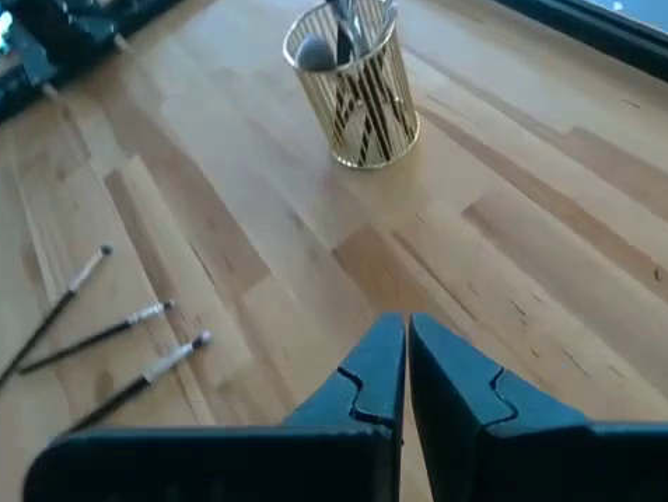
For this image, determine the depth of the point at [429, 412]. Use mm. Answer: 83 millimetres
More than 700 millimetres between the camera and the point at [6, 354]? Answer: Nope
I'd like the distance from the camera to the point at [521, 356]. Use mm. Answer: 265 millimetres
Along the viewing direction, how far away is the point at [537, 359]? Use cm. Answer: 26.1 centimetres
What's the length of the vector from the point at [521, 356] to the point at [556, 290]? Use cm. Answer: 4.9 centimetres
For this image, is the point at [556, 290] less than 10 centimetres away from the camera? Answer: Nope
